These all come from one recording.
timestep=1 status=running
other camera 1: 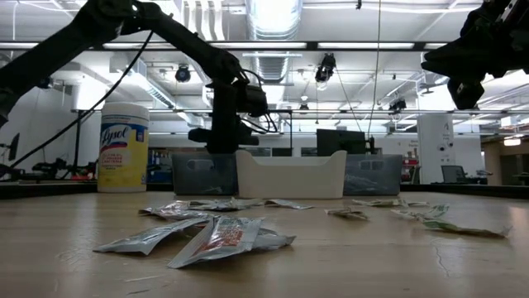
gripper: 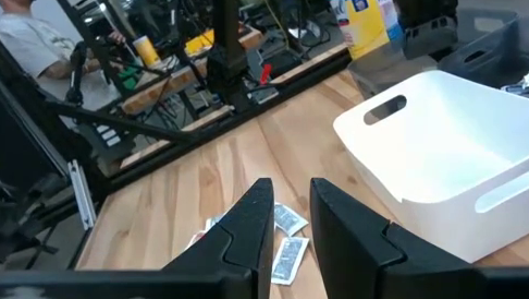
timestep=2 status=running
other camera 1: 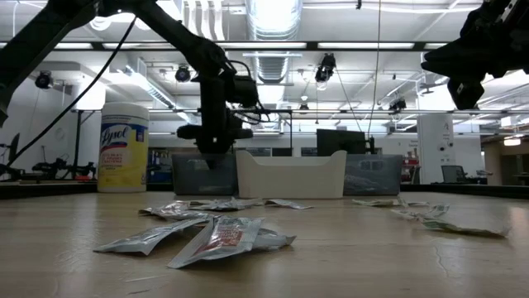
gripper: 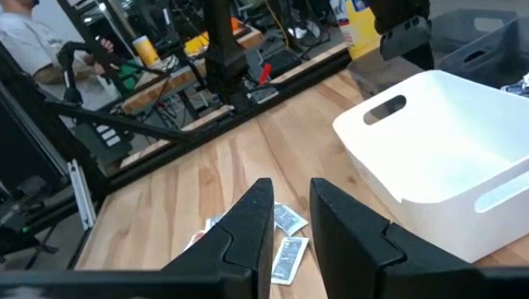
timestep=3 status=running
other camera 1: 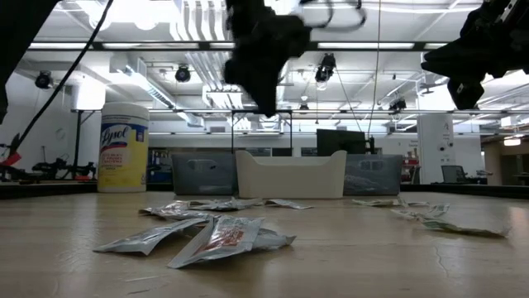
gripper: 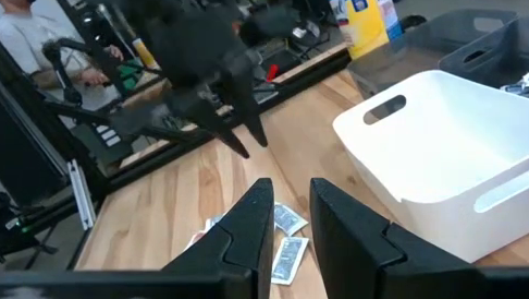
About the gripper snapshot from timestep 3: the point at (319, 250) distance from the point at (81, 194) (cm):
74
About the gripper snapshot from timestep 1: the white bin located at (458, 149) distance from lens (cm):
39
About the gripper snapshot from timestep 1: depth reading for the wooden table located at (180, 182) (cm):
68
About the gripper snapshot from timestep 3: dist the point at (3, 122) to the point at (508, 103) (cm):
291
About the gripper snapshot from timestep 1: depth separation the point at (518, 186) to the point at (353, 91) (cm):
40
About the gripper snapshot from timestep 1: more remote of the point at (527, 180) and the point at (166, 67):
point at (166, 67)
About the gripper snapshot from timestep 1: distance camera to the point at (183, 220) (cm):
56
